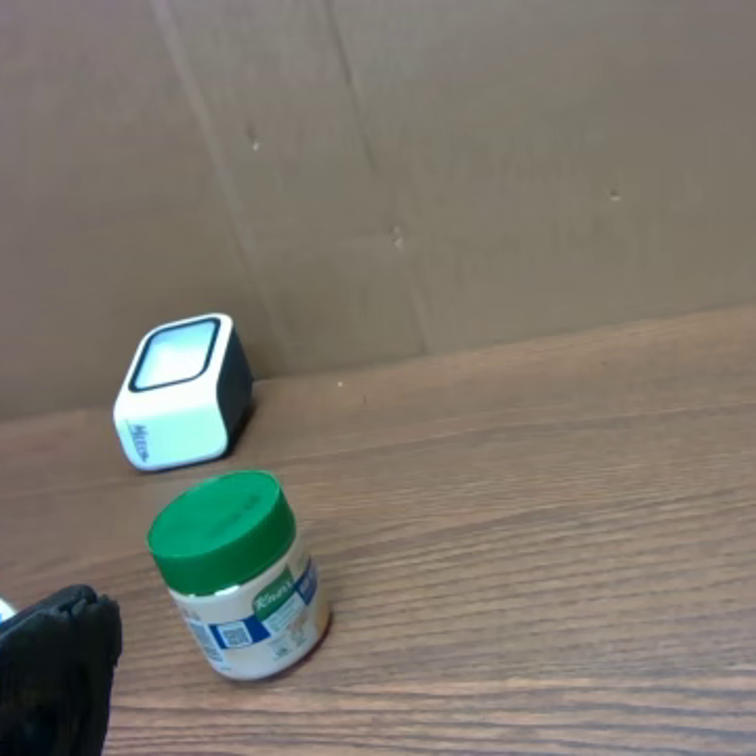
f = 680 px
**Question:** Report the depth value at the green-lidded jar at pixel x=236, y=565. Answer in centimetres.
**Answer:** 30.6

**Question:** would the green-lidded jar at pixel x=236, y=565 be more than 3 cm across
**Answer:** Yes.

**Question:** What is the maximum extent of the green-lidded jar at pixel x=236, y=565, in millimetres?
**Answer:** 100

